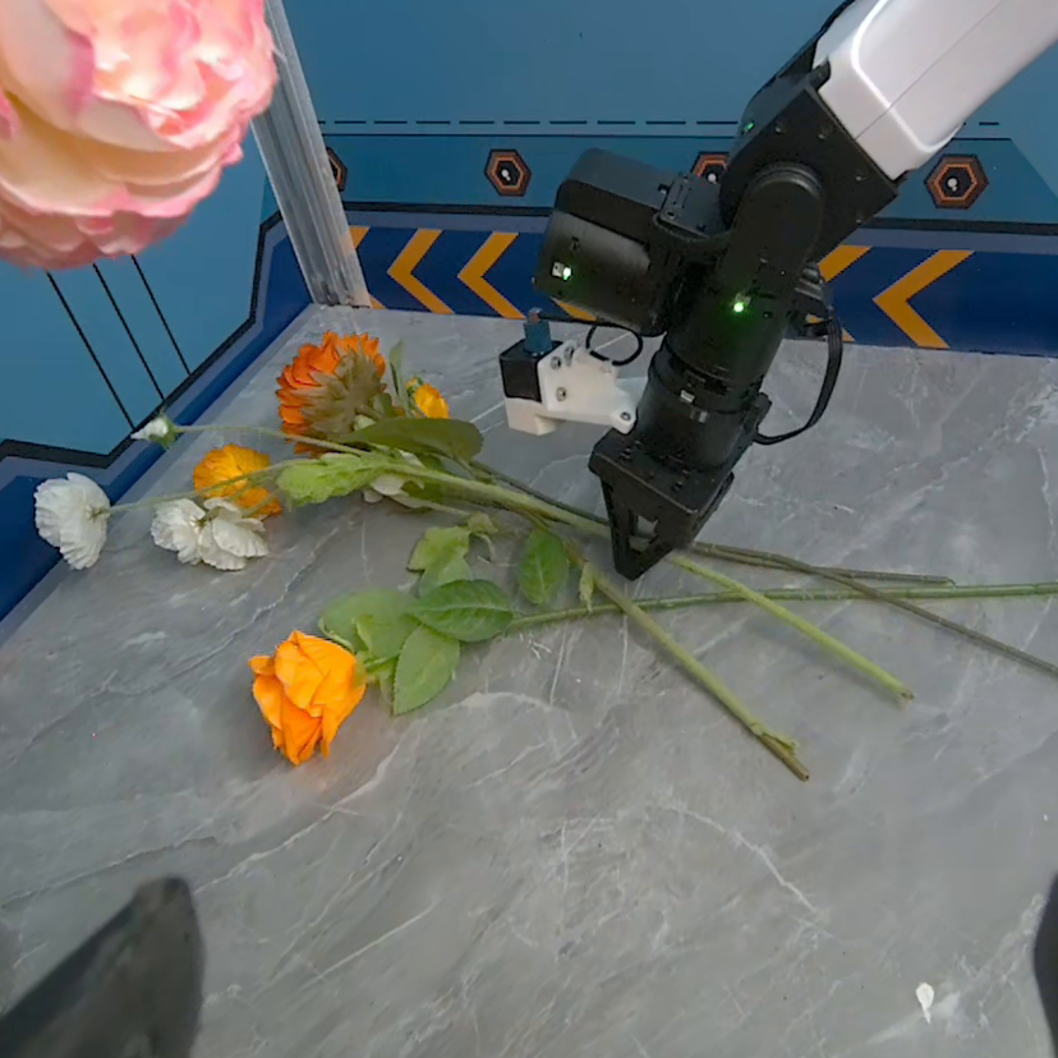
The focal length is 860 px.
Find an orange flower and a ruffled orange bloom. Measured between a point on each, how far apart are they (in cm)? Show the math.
Orange flower: at (307, 686), depth ≈ 46.5 cm
Ruffled orange bloom: at (332, 382), depth ≈ 60.1 cm
Difference in the image plane ≈ 16.4 cm
Depth difference = 60.1 - 46.5 = 13.6 cm
Total distance = √(difference in the image plane² + depth difference²) = √(16.4² + 13.6²) = 21.3 cm
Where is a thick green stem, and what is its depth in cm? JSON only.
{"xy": [758, 590], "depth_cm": 53.4}
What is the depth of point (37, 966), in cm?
41.1
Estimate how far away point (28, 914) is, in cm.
43.0
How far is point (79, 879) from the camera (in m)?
0.44
